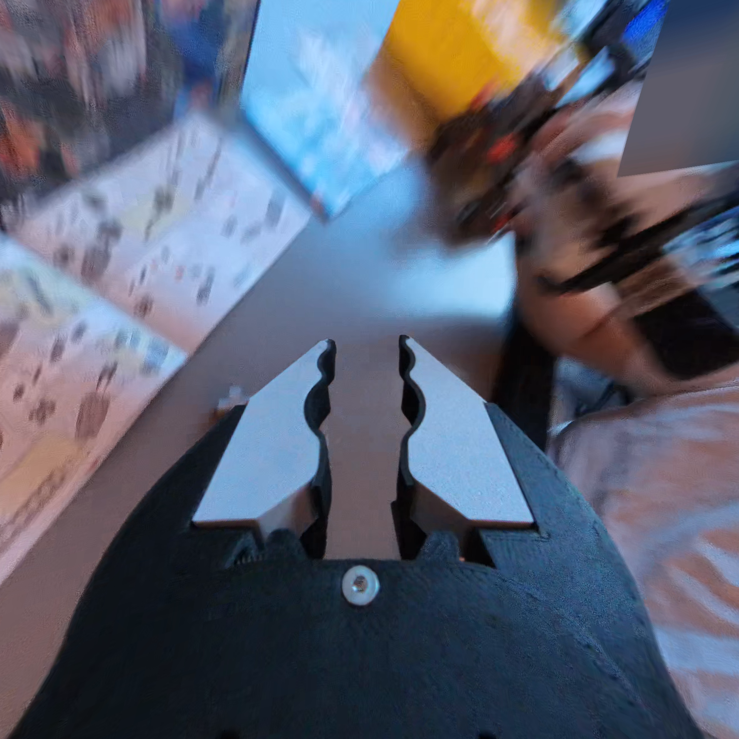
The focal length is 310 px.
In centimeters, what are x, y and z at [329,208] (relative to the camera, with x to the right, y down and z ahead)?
(-4.2, -16.8, 32.4)

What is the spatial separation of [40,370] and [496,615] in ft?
0.813

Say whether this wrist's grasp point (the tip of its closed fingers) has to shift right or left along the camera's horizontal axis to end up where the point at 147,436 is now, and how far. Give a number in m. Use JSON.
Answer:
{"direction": "left", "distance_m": 0.150}

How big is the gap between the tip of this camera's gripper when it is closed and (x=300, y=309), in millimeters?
157

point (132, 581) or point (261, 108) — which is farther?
point (261, 108)

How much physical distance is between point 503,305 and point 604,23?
1.012m

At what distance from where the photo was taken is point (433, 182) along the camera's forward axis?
0.433 m

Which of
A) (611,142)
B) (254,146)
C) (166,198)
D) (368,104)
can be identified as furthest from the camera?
(368,104)

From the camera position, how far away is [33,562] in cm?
17.2

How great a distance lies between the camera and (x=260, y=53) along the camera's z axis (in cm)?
32.4

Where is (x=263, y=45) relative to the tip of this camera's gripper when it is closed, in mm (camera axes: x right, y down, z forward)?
(-112, -328, 175)

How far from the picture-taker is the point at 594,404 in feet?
1.772

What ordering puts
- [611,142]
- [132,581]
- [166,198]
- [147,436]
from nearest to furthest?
[132,581] → [611,142] → [147,436] → [166,198]

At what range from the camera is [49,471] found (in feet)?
0.588

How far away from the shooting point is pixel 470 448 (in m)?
0.079

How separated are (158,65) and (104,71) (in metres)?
0.042

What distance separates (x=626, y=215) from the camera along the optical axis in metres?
0.136

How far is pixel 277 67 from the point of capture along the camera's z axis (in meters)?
0.332

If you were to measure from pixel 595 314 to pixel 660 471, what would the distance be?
18.2 centimetres

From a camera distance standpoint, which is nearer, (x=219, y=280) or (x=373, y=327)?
(x=219, y=280)

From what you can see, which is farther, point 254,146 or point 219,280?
point 254,146

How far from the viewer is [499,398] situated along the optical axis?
39.4 centimetres

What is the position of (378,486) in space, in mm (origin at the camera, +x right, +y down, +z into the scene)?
(9, 110, 291)

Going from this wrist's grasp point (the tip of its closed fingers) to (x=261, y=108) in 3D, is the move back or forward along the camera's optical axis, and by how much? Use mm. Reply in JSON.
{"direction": "forward", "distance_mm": 152}

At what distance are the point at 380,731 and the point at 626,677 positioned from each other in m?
0.035

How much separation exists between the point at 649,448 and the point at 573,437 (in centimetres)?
7.8

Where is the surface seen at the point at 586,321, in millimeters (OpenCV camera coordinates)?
(266, -58, 380)
